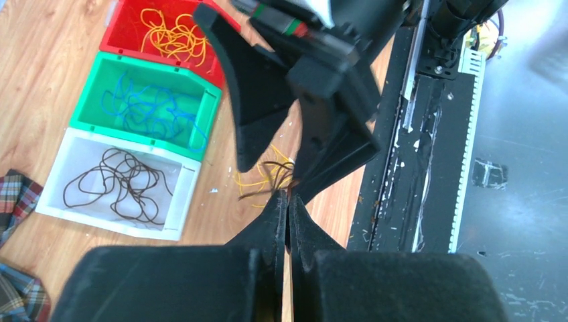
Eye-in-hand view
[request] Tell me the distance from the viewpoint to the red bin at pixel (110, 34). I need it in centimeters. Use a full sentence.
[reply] Looking through the camera, the red bin at pixel (110, 34) is about 42.8 centimeters away.
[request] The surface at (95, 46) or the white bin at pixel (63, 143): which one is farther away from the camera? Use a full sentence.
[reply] Seen from the camera, of the surface at (95, 46) and the white bin at pixel (63, 143) the further one is the surface at (95, 46).
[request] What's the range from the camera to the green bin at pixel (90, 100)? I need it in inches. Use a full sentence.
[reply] From the viewpoint of this photo, the green bin at pixel (90, 100) is 16.4 inches away.
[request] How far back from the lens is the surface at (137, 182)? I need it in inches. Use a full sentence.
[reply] The surface at (137, 182) sits 18.0 inches from the camera.
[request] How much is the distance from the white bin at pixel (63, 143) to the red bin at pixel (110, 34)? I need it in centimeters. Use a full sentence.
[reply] The distance from the white bin at pixel (63, 143) to the red bin at pixel (110, 34) is 17.5 centimeters.
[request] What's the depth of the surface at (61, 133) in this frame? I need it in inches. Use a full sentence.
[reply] The surface at (61, 133) appears at a camera distance of 18.8 inches.
